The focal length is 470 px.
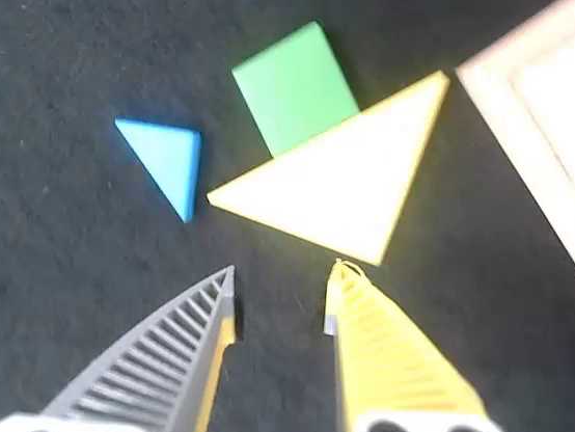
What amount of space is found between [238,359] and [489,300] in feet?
0.336

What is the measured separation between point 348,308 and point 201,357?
0.035 meters

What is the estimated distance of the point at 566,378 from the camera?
0.178 metres

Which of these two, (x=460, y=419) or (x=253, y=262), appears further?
(x=253, y=262)

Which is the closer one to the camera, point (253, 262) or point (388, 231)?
point (388, 231)

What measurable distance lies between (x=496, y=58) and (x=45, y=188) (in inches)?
7.23

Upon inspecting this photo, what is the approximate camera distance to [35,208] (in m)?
0.205

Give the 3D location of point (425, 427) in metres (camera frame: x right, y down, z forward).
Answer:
(0.021, 0.032, 0.074)

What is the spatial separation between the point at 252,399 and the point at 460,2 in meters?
0.172

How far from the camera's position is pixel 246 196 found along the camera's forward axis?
17.7cm

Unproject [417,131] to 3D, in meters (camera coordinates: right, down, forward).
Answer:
(0.044, -0.028, 0.161)

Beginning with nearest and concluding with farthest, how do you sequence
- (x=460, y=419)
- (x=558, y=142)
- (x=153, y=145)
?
(x=460, y=419) → (x=558, y=142) → (x=153, y=145)

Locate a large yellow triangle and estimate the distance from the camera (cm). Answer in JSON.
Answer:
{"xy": [343, 184], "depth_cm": 16.8}

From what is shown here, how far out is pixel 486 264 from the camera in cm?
17.4

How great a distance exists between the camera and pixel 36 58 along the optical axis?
190mm

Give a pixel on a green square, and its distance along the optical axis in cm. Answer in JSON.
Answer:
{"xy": [296, 89], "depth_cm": 16.4}

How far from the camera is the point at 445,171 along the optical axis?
17.0 centimetres

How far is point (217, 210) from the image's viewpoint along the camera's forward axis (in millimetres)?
189

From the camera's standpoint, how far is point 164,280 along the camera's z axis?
0.200 m

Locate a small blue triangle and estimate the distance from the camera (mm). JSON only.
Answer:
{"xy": [166, 157], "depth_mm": 181}
